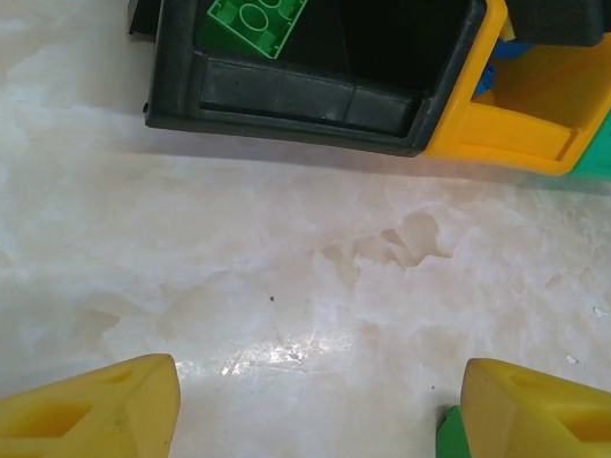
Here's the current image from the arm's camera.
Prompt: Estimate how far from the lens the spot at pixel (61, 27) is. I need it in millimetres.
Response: It's about 167 millimetres away.

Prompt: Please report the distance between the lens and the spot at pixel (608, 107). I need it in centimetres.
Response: About 24.5 centimetres.

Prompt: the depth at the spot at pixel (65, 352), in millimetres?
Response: About 140 millimetres.

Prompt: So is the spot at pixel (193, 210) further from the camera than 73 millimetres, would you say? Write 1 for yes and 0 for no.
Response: 1

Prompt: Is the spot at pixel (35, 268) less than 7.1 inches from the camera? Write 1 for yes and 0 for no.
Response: 1

